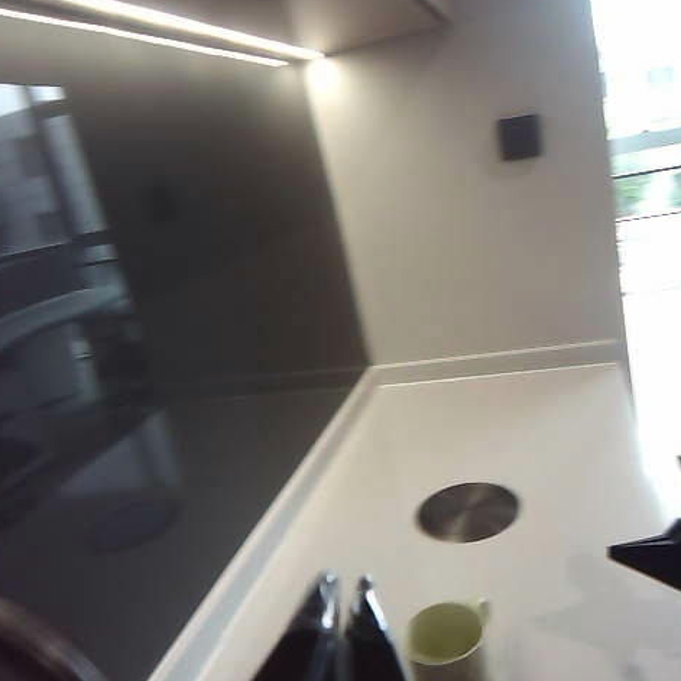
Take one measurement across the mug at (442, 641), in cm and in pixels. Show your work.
Real span ≈ 7.6 cm
Edges: (408, 641), (482, 641)
Apparent span = 482 - 408 = 74 px
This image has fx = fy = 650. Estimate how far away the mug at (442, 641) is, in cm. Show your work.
Depth = focal length * real span / apparent span = 650 * 7.6 / 74 = 66.8 cm
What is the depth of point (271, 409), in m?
1.10
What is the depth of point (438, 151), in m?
1.36
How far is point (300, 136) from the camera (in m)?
1.34
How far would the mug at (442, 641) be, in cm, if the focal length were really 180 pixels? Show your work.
Depth = focal length * real span / apparent span = 180 * 7.6 / 74 = 18.5 cm
